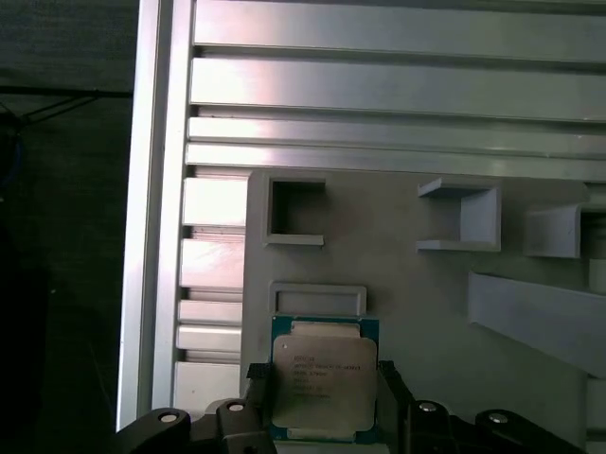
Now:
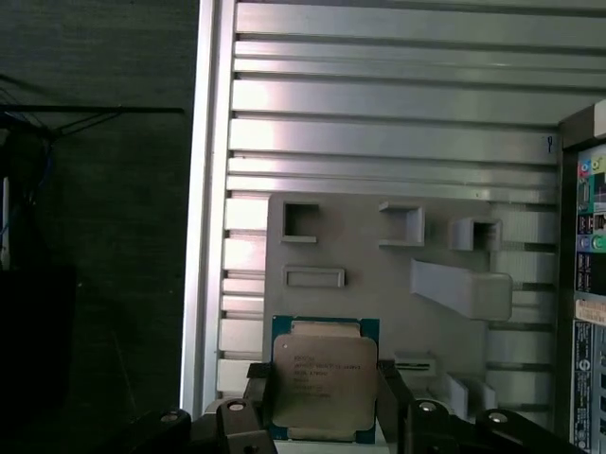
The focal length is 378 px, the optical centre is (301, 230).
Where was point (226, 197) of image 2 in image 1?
[185, 176]
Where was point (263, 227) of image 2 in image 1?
[241, 221]
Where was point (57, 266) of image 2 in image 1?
[27, 270]
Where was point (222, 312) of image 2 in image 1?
[177, 351]
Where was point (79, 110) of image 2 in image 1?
[47, 93]
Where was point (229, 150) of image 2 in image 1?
[190, 106]
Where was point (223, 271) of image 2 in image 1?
[181, 289]
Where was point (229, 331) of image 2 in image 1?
[189, 380]
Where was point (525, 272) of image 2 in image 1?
out of view
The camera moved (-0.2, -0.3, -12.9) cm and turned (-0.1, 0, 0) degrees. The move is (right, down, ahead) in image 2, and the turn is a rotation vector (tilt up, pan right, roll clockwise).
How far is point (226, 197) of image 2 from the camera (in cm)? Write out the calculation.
In image 1: (185, 176)
Lens distortion: small
With the camera's turn undone = (185, 176) rotated by (0.1, 0, 0) degrees = (185, 175)
Disparity in x = 185 - 226 = -41 px
Pixels from centre = 185 - 301 = -116 px
Depth = (focal length * move right - pixels from centre * move ahead) / disparity = (378 * (-0.2) - (-116) * (-12.9)) / (-41) = (-75.6 - 1496.4) / (-41) = -1572 / (-41) = 38.3 cm
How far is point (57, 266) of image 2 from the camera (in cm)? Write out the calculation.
In image 1: (27, 270)
Lens distortion: small
With the camera's turn undone = (27, 270) rotated by (0.1, 0, 0) degrees = (27, 269)
Disparity in x = 27 - 57 = -30 px
Pixels from centre = 27 - 301 = -274 px
Depth = (focal length * move right - pixels from centre * move ahead) / disparity = (378 * (-0.2) - (-274) * (-12.9)) / (-30) = (-75.6 - 3534.6) / (-30) = -3610.2 / (-30) = 120.3 cm
